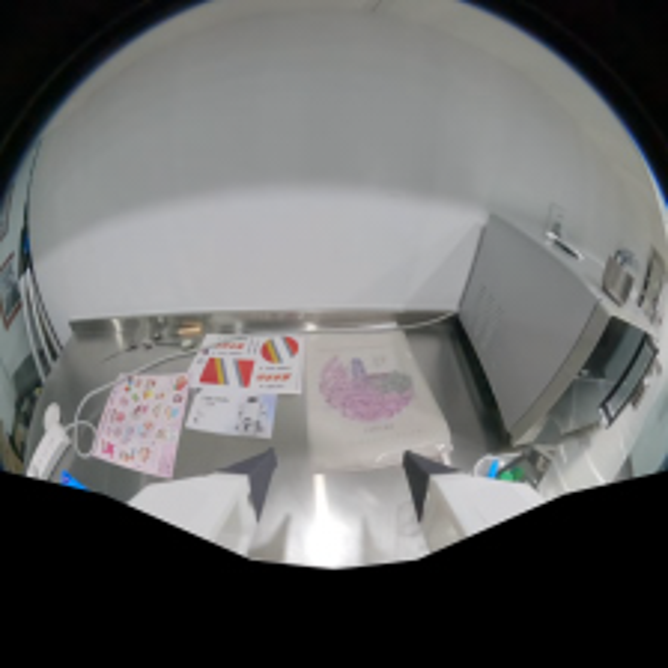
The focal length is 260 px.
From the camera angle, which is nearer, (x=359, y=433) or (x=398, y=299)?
(x=359, y=433)

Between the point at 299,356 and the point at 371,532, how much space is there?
340mm

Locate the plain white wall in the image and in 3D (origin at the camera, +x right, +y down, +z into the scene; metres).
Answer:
(299,195), at (-0.060, -0.245, 0.405)

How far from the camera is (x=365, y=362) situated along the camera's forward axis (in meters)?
0.50

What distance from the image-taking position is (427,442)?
363 millimetres

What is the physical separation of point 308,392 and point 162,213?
0.45m

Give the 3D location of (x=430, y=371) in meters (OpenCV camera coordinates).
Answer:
(0.191, 0.070, 0.489)

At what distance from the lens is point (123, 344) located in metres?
0.49

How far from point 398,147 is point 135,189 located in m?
0.51

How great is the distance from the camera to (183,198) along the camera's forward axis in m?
0.37

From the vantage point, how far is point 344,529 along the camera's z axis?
0.27 m

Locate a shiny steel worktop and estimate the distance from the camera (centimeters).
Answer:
(359, 508), 28.9 centimeters

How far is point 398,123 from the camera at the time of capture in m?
0.32

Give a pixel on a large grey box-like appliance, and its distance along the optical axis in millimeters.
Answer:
[529,335], 320 millimeters

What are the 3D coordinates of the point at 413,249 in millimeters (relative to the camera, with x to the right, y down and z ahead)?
(158, -174, 485)

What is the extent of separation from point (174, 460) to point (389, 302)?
0.52m

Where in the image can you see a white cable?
(99, 389)

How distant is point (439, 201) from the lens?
16.53 inches

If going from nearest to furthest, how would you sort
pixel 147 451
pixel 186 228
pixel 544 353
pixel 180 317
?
pixel 544 353 → pixel 147 451 → pixel 186 228 → pixel 180 317

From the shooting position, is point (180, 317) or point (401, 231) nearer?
point (401, 231)

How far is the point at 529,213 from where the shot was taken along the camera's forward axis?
41.5 centimetres
